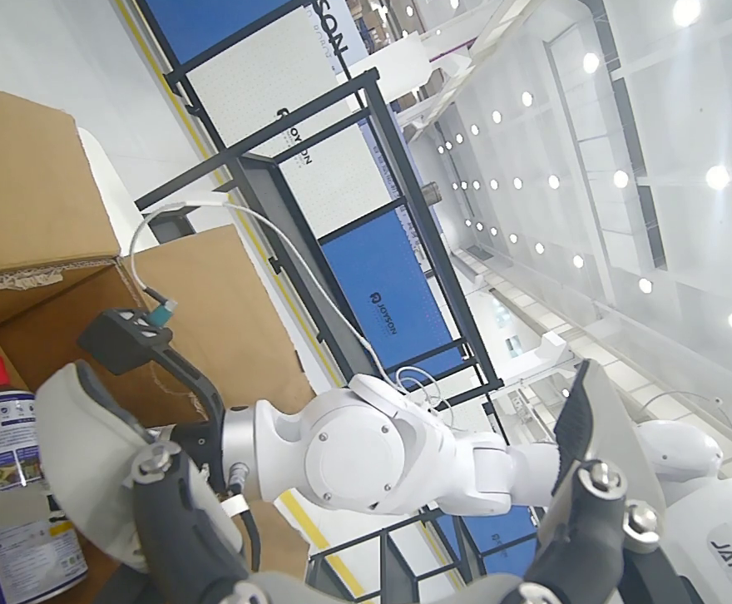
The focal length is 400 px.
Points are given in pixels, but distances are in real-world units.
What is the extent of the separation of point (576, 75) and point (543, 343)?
3.590 metres

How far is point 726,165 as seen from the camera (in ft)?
12.471

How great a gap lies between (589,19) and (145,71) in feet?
15.212

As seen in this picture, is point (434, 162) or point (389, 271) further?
point (434, 162)

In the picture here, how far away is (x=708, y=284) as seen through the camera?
4.368 metres

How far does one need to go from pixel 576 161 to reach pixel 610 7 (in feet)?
5.619

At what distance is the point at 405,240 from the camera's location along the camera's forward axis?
306.0 centimetres

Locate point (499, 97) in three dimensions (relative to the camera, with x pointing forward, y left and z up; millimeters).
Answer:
(6227, -2033, 3103)

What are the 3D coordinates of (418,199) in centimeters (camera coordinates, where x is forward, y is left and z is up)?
(91.3, -11.9, 22.8)

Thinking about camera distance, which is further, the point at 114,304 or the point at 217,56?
the point at 217,56

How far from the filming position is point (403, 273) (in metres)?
3.122

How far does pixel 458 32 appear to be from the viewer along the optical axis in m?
5.156

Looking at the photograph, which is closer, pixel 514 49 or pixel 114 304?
pixel 114 304

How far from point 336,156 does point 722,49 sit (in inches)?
146.89

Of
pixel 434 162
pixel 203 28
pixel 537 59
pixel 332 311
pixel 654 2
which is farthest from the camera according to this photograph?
pixel 434 162

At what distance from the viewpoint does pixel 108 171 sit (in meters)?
0.691

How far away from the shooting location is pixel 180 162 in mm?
2476

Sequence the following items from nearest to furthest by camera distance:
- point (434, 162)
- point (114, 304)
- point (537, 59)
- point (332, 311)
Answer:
point (114, 304) → point (332, 311) → point (537, 59) → point (434, 162)

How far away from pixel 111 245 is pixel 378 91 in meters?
0.667

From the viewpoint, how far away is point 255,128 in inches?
115.29

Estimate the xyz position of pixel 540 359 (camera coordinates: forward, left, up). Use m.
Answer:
(5.935, -2.686, -0.879)

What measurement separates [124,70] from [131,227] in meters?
2.230

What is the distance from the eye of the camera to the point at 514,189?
6699 mm
